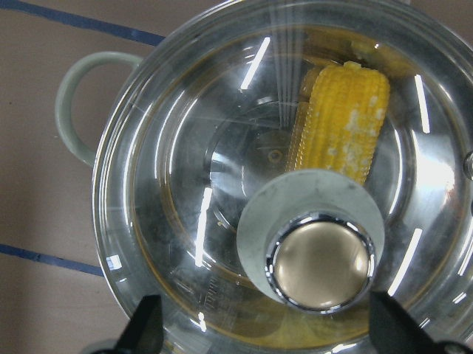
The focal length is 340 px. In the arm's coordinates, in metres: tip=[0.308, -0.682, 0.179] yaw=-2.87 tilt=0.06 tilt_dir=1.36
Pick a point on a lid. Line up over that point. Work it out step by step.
Lid: pixel (199, 134)
Going straight down, the gripper lands at: (263, 298)
Gap right in the image ≈ -0.044 m
Gap up in the image ≈ 0.073 m
Image right, in the arm's axes = (cos(yaw), sin(yaw)) = (cos(-2.87), sin(-2.87)) = (-0.963, -0.268)
Image up, in the arm's axes = (-sin(yaw), cos(yaw)) = (0.268, -0.963)
Move = gap right * image right + gap up * image up = -0.044 * (-0.963, -0.268) + 0.073 * (0.268, -0.963) = (0.062, -0.059) m
Goal = tip + move = (0.308, -0.682) + (0.062, -0.059) = (0.370, -0.741) m
Distance to move = sqrt(0.062^2 + (-0.059)^2) = 0.086 m
Lined up before moving (within 0.02 m)? 0.086 >= 0.02, so no
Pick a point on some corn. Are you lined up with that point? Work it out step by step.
Corn: pixel (334, 136)
Going straight down, the gripper lands at: (263, 298)
Gap right in the image ≈ 0.050 m
Gap up in the image ≈ 0.071 m
Image right, in the arm's axes = (cos(yaw), sin(yaw)) = (cos(-2.87), sin(-2.87)) = (-0.963, -0.268)
Image up, in the arm's axes = (-sin(yaw), cos(yaw)) = (0.268, -0.963)
Move = gap right * image right + gap up * image up = 0.050 * (-0.963, -0.268) + 0.071 * (0.268, -0.963) = (-0.029, -0.082) m
Goal = tip + move = (0.308, -0.682) + (-0.029, -0.082) = (0.279, -0.764) m
Distance to move = sqrt((-0.029)^2 + (-0.082)^2) = 0.087 m
Lined up (within 0.02 m)? 0.087 >= 0.02, so no
